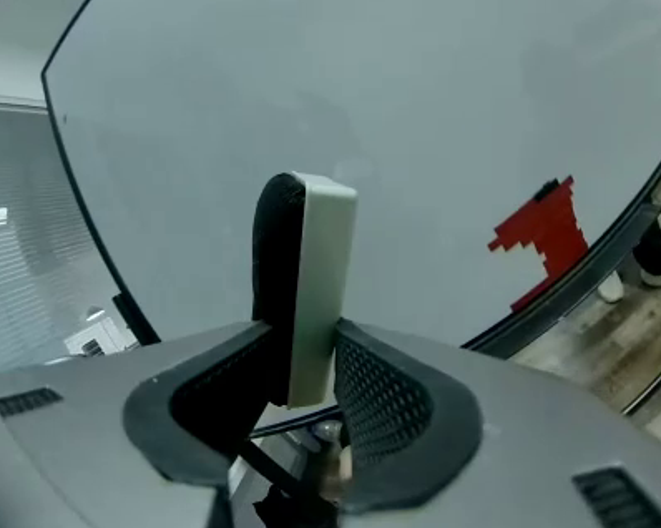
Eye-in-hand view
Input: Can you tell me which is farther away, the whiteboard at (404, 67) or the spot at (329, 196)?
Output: the whiteboard at (404, 67)
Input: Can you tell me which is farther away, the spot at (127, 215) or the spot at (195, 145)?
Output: the spot at (127, 215)
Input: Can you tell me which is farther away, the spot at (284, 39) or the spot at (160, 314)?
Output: the spot at (160, 314)
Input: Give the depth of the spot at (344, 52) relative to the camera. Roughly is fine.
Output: 7 inches
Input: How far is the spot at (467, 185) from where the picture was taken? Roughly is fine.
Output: 8 inches
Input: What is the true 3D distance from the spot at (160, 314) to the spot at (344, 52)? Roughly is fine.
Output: 16 inches
